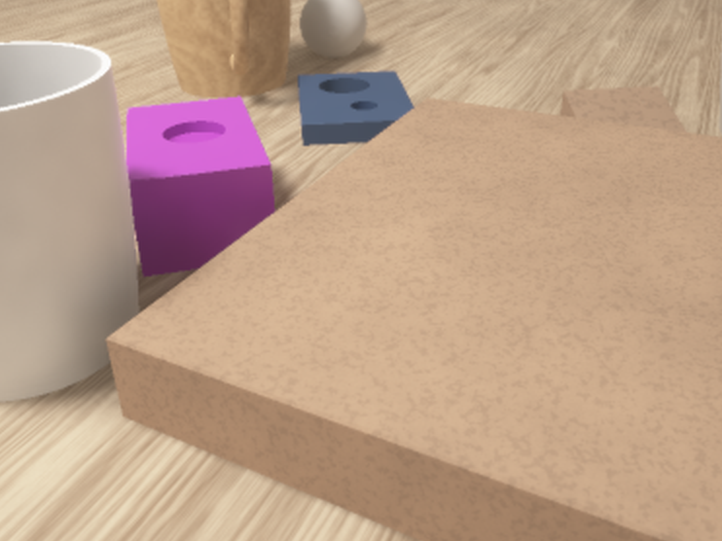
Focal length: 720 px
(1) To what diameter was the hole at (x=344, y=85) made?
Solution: 1.2 in
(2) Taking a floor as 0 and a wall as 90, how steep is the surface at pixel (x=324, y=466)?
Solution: 90°
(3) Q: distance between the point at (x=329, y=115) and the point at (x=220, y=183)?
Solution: 5.5 in
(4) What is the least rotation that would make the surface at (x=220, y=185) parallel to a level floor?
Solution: 90°
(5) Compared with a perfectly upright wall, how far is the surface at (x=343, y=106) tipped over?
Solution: 88°
